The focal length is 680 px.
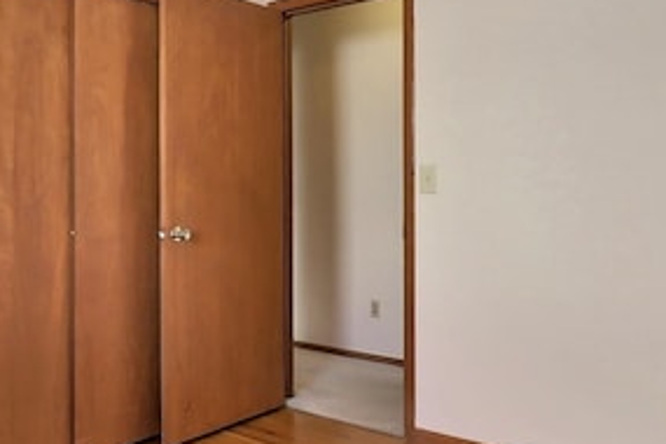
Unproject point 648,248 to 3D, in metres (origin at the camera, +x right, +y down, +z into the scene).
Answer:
(1.15, 0.10, 2.53)

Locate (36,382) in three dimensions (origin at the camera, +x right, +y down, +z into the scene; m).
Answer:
(-1.18, 0.63, 2.70)

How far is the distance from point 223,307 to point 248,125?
0.88 m

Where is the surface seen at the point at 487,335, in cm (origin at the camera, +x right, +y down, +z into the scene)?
(64, 47, 291)

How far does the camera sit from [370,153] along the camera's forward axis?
458 cm

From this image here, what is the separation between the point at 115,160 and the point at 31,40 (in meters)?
0.58

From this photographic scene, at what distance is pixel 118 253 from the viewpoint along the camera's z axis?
9.68 ft

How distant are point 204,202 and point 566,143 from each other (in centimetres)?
157

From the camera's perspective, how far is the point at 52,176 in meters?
2.71

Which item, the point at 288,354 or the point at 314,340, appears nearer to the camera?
the point at 288,354

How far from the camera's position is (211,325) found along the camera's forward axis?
124 inches

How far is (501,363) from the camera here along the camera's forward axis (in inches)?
113

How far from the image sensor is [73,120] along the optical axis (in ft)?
9.05

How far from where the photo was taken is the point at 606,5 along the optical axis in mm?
2585

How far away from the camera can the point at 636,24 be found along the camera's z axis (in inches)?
99.3

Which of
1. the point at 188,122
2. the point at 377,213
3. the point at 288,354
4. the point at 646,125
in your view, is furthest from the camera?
the point at 377,213

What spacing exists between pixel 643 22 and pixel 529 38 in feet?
1.40

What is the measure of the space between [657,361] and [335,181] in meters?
2.65

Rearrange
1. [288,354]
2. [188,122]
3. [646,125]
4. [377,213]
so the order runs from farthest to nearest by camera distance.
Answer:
[377,213], [288,354], [188,122], [646,125]

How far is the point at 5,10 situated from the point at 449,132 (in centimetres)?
185

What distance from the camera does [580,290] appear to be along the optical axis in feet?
8.78

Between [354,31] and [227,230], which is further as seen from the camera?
[354,31]

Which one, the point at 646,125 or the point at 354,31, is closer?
the point at 646,125
